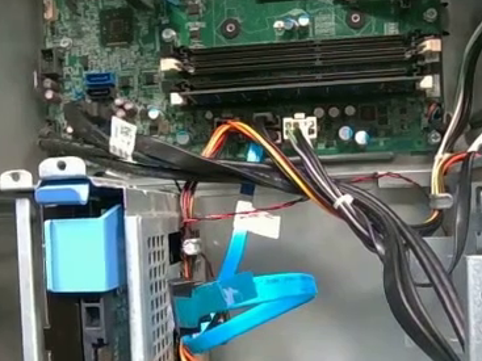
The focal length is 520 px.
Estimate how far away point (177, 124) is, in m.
0.32
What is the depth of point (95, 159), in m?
0.27
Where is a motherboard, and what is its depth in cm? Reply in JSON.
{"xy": [195, 16], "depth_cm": 31.9}
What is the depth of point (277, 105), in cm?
30.8
